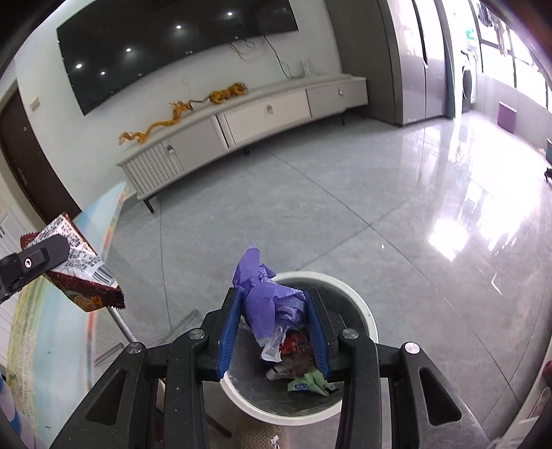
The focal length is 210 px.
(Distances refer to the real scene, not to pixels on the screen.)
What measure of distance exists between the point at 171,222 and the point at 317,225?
76.3 centimetres

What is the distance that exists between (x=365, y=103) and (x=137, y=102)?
1.670 m

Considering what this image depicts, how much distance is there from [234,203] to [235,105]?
23.54 inches

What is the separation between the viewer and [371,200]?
81.6 centimetres

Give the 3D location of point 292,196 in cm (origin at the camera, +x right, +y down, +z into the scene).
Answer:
(8.8, -20.0, 94.7)

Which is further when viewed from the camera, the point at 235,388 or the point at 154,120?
the point at 154,120

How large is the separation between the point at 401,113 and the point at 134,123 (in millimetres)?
1880

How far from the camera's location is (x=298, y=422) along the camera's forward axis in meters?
0.198

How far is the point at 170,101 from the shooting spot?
1.052 metres

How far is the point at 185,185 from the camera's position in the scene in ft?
4.281

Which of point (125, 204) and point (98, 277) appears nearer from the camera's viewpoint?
point (98, 277)

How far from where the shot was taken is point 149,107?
1010 millimetres

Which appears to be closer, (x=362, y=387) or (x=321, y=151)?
(x=362, y=387)

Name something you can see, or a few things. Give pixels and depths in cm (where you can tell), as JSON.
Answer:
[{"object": "bin", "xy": [362, 307], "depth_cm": 28.9}, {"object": "snack bag", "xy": [86, 280]}, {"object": "crumpled purple wrapper", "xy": [266, 294], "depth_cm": 10.9}]

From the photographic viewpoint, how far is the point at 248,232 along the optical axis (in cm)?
85.7

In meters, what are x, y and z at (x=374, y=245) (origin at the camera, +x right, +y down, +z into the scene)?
(0.351, 0.016, 0.671)

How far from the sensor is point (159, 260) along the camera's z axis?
879mm

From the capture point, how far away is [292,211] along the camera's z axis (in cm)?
88.3
